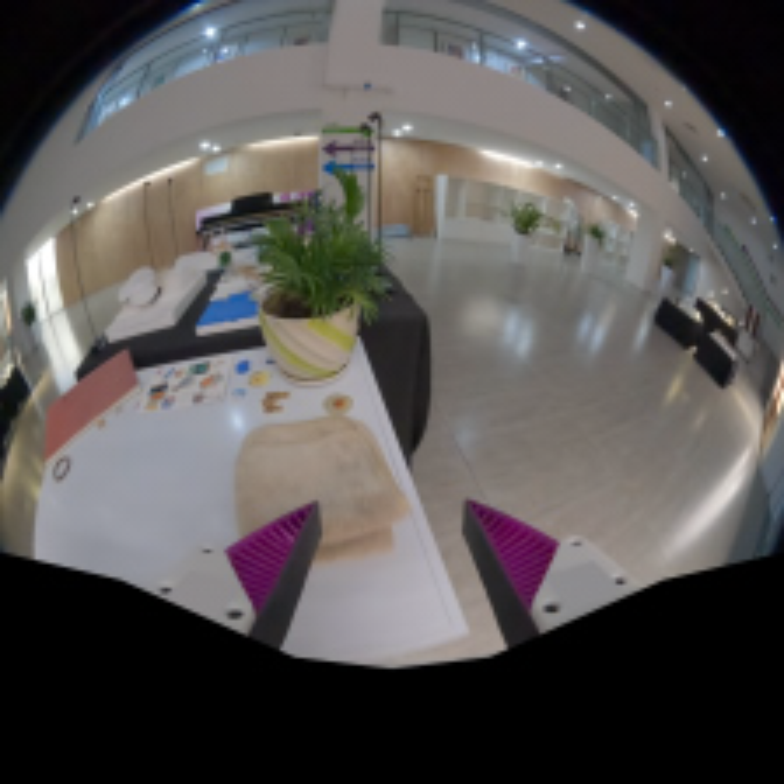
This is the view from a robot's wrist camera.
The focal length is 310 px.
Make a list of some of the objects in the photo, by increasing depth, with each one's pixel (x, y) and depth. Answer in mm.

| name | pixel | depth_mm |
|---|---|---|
| beige cloth | [337, 463] | 367 |
| potted green plant | [323, 271] | 428 |
| sticker sheet | [190, 383] | 537 |
| sticker sheet | [250, 376] | 567 |
| blue booklet | [243, 306] | 803 |
| directional sign | [334, 148] | 2519 |
| potted green plant | [526, 218] | 4013 |
| potted green plant | [593, 246] | 4515 |

